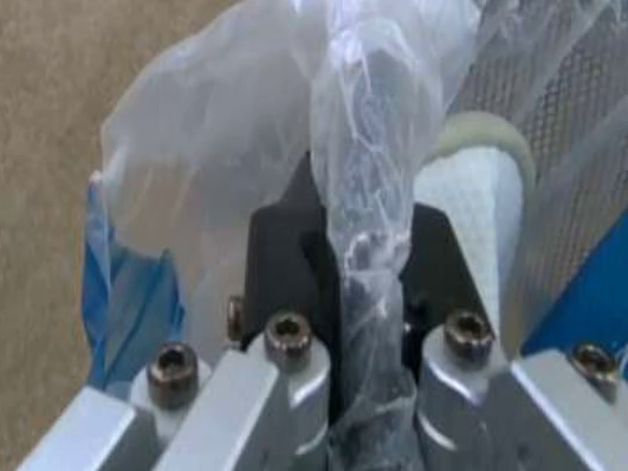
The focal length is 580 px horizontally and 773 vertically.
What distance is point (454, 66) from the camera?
0.415 feet

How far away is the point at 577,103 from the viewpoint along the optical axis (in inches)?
7.71

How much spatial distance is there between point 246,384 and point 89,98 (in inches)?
20.37

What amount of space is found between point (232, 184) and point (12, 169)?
1.325ft

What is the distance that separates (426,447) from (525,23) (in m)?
0.114

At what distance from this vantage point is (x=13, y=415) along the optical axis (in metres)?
0.410

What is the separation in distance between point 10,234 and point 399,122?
1.434ft

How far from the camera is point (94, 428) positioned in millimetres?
78

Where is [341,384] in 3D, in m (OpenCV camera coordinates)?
(0.005, 0.019, 0.102)

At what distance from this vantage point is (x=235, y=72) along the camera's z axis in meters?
0.139

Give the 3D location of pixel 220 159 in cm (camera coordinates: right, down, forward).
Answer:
(-2.4, -1.5, 14.9)

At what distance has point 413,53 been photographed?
0.110 m

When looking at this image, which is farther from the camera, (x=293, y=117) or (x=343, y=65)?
(x=293, y=117)

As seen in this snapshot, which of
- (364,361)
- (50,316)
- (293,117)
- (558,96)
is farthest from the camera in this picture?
(50,316)

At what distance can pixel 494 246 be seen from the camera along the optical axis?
0.595ft

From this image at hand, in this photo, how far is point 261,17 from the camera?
0.134 meters

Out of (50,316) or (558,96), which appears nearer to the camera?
(558,96)

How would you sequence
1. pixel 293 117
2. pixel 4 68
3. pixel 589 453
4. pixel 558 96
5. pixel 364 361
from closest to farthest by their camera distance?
pixel 589 453 < pixel 364 361 < pixel 293 117 < pixel 558 96 < pixel 4 68

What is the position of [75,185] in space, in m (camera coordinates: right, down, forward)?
(-0.210, -0.033, 0.501)

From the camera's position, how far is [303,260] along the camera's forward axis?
11.1 centimetres

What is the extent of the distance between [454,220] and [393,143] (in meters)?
0.077

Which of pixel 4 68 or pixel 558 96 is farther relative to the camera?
pixel 4 68

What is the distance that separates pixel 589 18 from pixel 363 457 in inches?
5.33
